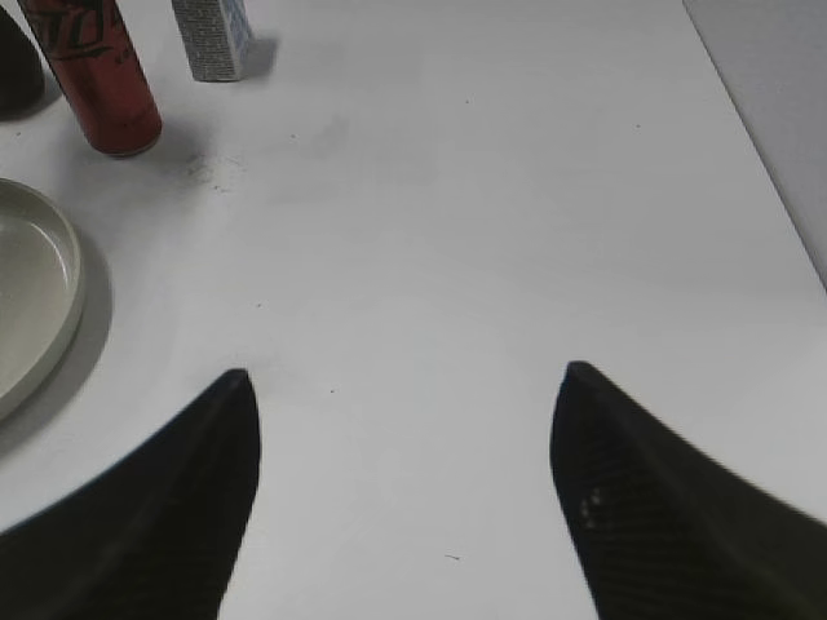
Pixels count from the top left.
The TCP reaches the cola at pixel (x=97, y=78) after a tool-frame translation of 209 millimetres to the left, 22 millimetres up and 368 millimetres forward.
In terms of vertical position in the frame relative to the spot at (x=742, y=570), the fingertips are further up.
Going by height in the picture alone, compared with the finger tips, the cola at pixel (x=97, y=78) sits higher.
